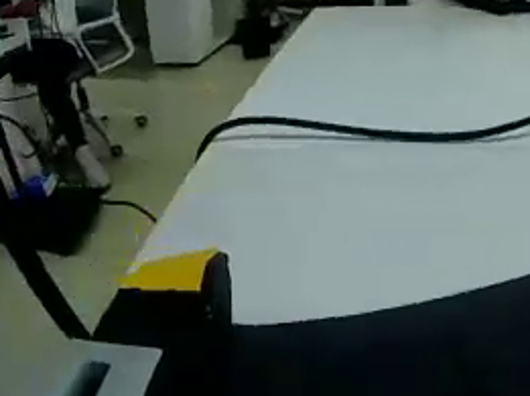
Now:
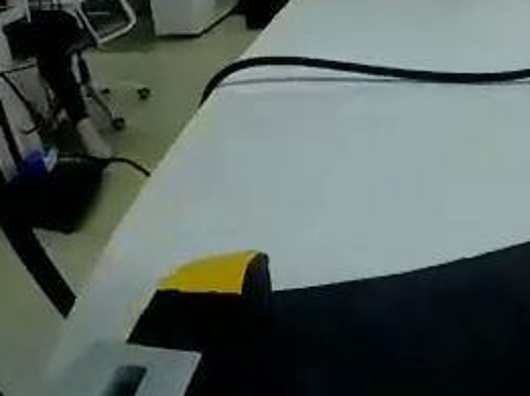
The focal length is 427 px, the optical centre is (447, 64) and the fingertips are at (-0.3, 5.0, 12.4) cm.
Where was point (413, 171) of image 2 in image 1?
[381, 226]
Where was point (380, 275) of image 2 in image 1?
[340, 315]
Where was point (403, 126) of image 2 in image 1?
[377, 184]
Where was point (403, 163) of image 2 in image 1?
[374, 218]
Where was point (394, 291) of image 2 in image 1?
[354, 327]
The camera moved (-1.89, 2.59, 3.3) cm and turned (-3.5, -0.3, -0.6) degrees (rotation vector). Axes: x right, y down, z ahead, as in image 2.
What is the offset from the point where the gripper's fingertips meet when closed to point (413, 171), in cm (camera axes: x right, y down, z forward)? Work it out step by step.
In image 1: (381, 226)
Lens distortion: too large to triangulate
Depth by eye ~ 19.8 cm
Right of the camera = (x - centre x) * depth / focal length = (413 - 447) * 19.8 / 427 = -1.6 cm
Down from the camera = (y - centre y) * depth / focal length = (171 - 64) * 19.8 / 427 = 5.0 cm
From the fingertips = (right, down, depth) - fingertips = (-1.6, 5.0, 19.8) - (-0.3, 5.0, 12.4) = (-1.3, 0.0, 7.4) cm
Is that point where the fingertips would close? no
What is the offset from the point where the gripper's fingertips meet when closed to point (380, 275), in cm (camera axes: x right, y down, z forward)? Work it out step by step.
In image 1: (340, 315)
Lens distortion: too large to triangulate
Depth by eye ~ 13.7 cm
Right of the camera ~ -2.4 cm
Down from the camera ~ 7.5 cm
From the fingertips = (right, down, depth) - fingertips = (-2.4, 7.5, 13.7) - (-0.3, 5.0, 12.4) = (-2.1, 2.5, 1.3) cm
Is that point where the fingertips would close? no
